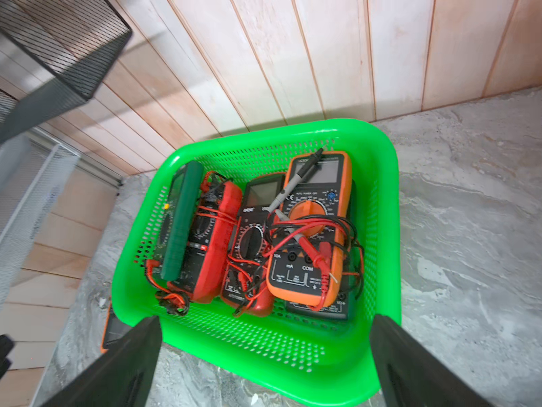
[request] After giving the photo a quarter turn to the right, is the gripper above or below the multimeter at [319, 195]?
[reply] above
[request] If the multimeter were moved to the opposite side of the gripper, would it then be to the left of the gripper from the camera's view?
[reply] yes
